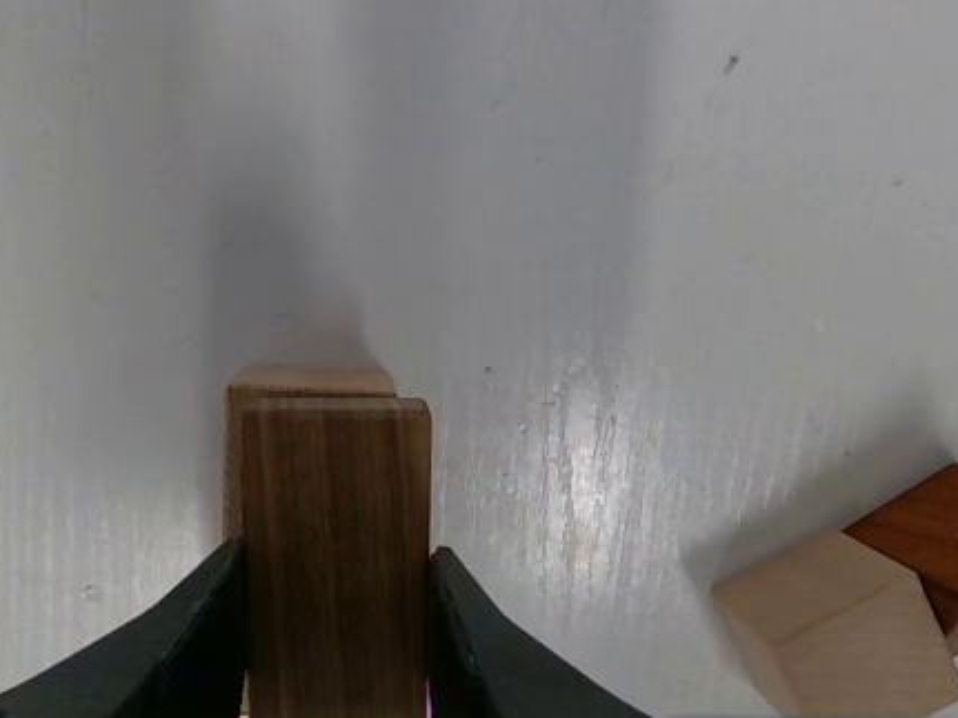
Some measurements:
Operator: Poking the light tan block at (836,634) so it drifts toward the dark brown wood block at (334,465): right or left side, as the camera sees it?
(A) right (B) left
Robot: (A)
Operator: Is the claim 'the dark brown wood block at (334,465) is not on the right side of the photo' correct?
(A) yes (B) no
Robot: (A)
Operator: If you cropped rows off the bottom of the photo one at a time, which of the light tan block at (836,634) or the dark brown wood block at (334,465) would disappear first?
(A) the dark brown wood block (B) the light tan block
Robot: (B)
